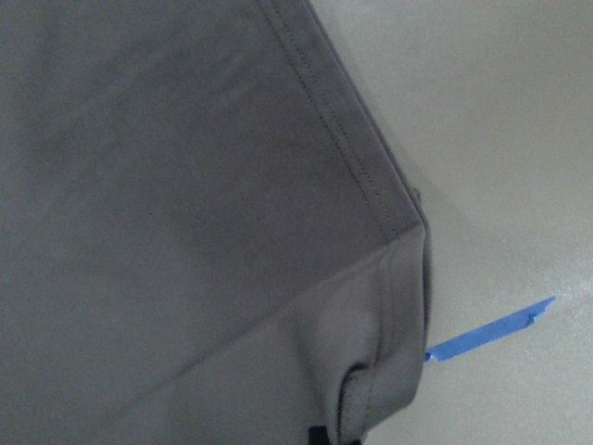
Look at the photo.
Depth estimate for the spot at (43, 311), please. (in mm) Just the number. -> 265
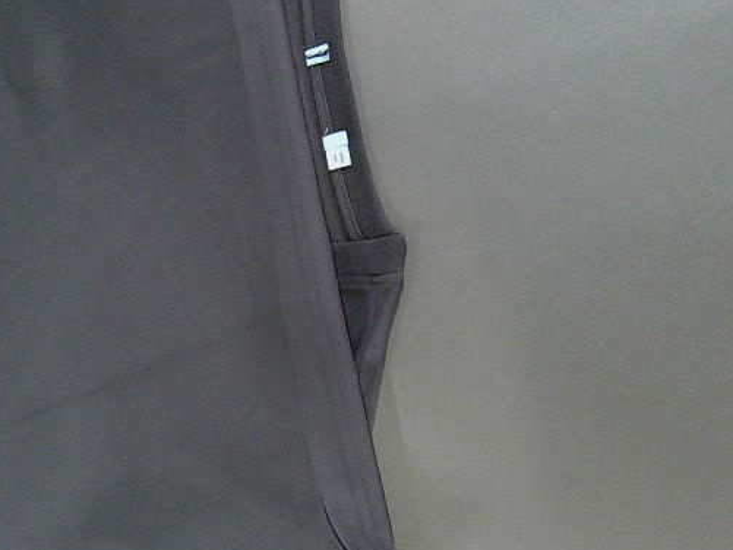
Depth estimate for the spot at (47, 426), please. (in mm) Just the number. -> 402
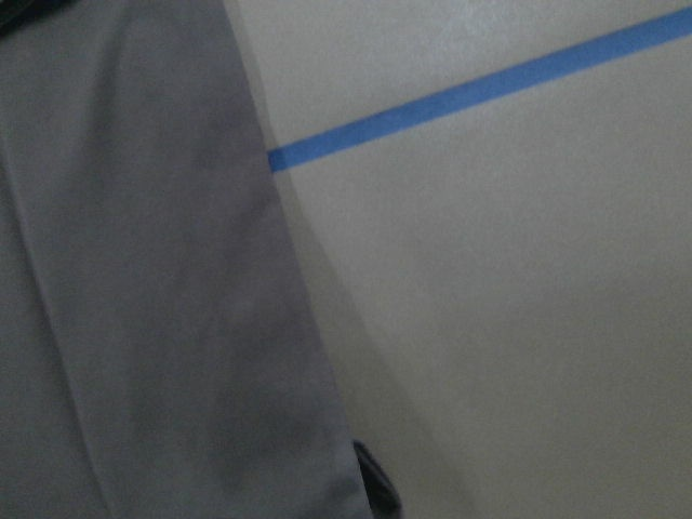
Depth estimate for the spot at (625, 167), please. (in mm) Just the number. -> 175
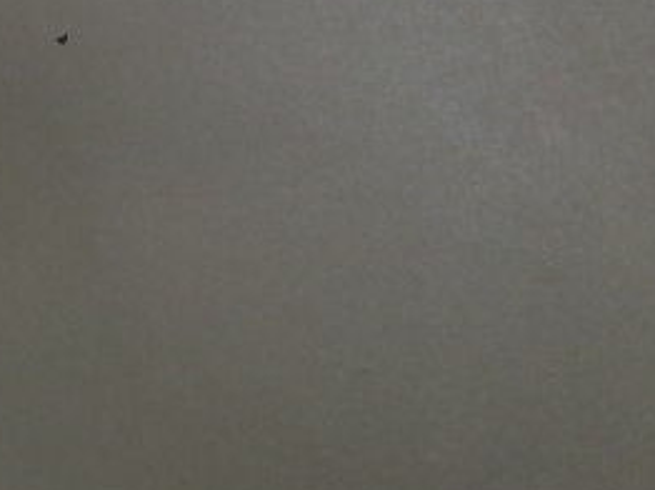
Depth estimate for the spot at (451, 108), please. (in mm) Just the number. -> 296
